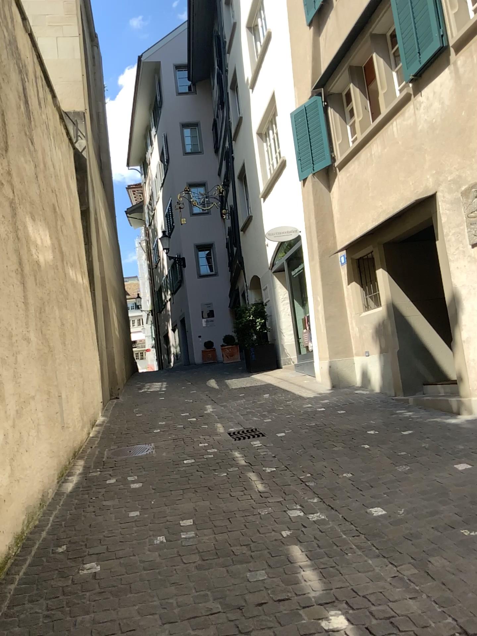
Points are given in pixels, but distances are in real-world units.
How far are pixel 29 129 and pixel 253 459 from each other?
3.68 m

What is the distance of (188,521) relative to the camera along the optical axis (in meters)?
3.58

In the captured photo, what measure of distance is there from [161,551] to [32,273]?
2544 millimetres

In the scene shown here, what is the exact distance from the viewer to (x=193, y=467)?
4863 mm

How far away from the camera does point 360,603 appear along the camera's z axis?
2.51 metres

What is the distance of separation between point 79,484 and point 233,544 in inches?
73.4

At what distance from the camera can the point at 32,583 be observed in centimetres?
288

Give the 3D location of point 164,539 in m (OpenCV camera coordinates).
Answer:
(-0.47, 1.40, 3.33)

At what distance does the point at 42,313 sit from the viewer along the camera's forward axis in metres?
4.70

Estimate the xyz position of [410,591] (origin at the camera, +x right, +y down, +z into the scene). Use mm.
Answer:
(831, 1341, 2584)

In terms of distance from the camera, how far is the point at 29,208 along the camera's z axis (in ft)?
15.2

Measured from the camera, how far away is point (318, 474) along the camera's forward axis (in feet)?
14.4

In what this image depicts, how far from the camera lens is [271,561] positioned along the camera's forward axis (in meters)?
2.96

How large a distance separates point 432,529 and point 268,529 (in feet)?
3.29

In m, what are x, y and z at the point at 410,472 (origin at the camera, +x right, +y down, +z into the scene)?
(1.35, 1.23, 4.18)

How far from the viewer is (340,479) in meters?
4.22
